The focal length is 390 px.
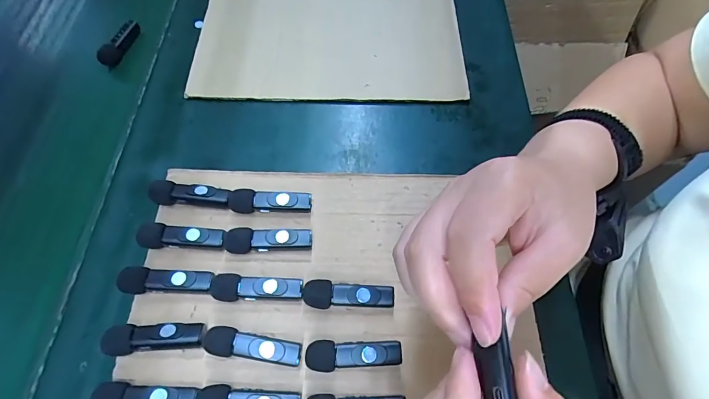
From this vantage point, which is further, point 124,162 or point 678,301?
point 124,162

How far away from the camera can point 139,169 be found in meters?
0.37

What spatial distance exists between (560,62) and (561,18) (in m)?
0.08

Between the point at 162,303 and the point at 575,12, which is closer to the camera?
the point at 162,303

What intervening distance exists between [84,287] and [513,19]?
2.492ft

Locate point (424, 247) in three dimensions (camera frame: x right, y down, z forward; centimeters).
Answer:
(3.1, 2.2, 17.4)

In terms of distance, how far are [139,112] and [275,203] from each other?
0.21 metres

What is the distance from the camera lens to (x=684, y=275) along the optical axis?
212 mm

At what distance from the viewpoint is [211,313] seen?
281 millimetres

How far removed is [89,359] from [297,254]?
170 mm

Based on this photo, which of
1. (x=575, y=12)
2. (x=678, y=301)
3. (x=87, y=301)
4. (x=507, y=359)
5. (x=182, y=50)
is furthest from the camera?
(x=575, y=12)

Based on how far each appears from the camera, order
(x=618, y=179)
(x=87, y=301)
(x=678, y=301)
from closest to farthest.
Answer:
(x=678, y=301) < (x=618, y=179) < (x=87, y=301)

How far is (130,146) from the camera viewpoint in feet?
1.25

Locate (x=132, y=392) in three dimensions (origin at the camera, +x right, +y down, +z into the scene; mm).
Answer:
(-141, 123, 246)

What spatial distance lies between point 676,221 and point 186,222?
13.35 inches

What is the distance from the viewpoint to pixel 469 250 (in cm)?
15.4

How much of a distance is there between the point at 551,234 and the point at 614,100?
0.566 feet

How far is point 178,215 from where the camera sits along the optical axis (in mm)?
318

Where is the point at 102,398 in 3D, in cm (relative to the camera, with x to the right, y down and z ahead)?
(-15.8, 12.4, 24.3)

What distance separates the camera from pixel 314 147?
0.38m

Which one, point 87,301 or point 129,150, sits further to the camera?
point 129,150

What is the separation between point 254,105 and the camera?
40.0 cm

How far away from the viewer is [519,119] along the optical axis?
396 millimetres
